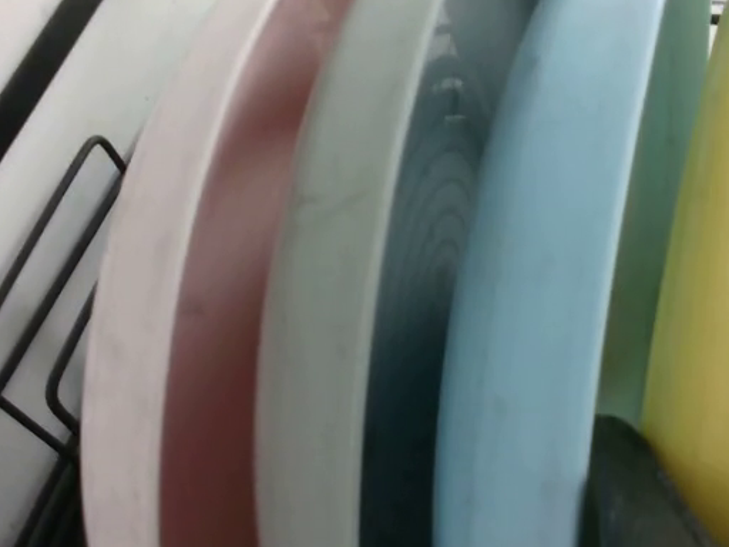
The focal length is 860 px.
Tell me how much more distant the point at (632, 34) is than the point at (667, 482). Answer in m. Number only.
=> 0.025
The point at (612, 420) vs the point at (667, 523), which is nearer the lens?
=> point at (667, 523)
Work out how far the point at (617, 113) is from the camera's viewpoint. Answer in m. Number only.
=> 0.115
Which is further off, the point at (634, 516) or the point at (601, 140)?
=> point at (601, 140)
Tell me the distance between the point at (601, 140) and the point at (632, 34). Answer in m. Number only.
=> 0.017
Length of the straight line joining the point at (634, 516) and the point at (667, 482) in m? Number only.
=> 0.010
